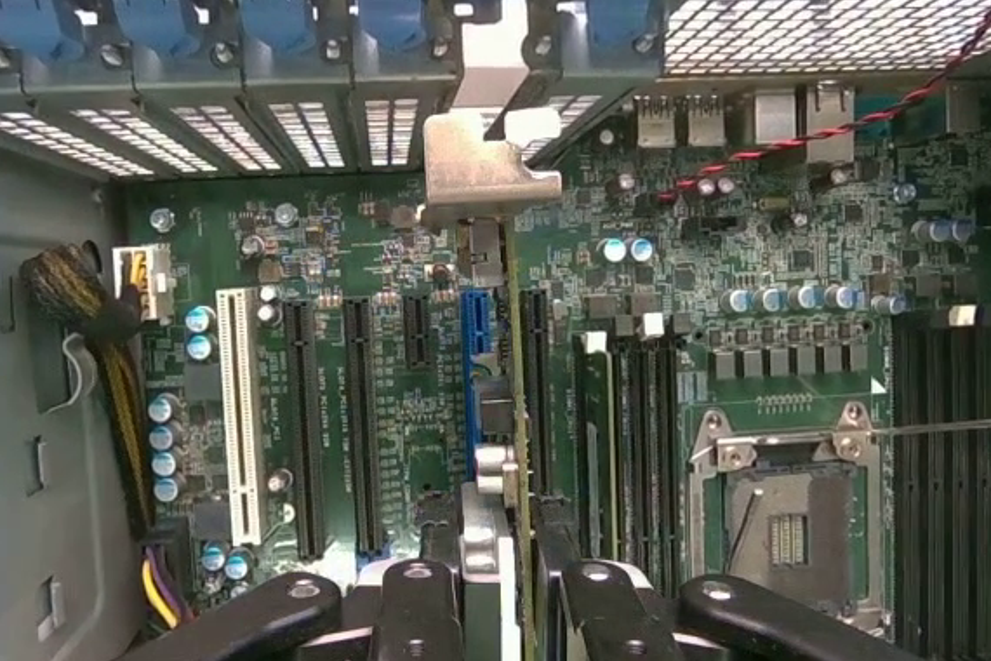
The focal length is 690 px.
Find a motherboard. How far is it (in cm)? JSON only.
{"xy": [705, 324], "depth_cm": 25.1}
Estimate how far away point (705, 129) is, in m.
0.231
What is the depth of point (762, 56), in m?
0.194
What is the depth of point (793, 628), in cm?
9.0
